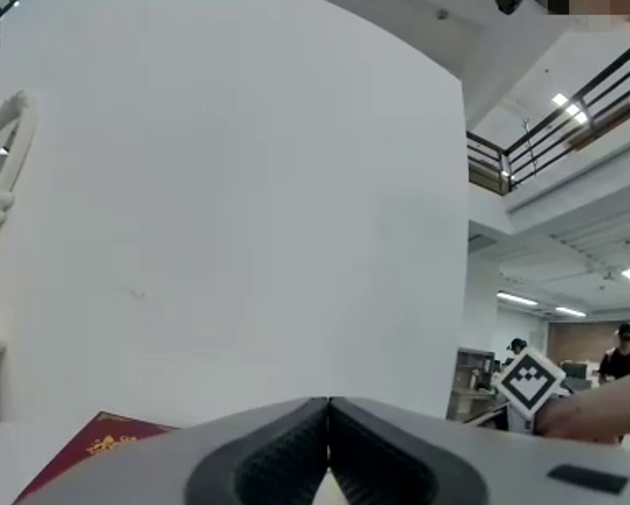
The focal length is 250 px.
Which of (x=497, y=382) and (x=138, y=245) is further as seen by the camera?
(x=138, y=245)

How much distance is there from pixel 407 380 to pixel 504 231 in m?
2.772

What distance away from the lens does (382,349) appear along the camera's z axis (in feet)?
1.763

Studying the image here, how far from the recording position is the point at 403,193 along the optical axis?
643 mm

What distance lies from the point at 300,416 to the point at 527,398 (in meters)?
0.306

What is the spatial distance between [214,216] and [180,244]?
0.105 m

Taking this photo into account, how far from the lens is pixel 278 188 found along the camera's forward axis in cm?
60.6

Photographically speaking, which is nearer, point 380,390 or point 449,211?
point 380,390

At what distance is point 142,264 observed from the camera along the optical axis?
527 mm

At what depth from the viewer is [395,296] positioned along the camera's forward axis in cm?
57.1

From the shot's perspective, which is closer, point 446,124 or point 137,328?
point 137,328

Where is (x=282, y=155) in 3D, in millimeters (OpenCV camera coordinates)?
(-86, -255, 631)

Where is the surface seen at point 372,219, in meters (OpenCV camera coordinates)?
(0.144, -0.084, 0.612)

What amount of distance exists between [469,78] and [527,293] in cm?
459.1

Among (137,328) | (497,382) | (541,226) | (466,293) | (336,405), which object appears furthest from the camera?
(466,293)

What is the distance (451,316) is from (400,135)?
1.770 ft

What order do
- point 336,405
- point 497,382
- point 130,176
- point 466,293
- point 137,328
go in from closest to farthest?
1. point 336,405
2. point 497,382
3. point 137,328
4. point 130,176
5. point 466,293

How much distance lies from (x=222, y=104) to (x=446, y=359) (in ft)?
3.067

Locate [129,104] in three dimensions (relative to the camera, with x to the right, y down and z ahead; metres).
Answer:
(-0.591, -0.482, 0.637)

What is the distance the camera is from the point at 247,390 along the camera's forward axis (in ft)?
1.591

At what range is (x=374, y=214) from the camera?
616 millimetres

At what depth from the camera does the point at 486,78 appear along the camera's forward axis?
3525mm

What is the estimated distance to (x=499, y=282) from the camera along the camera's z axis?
3809 mm
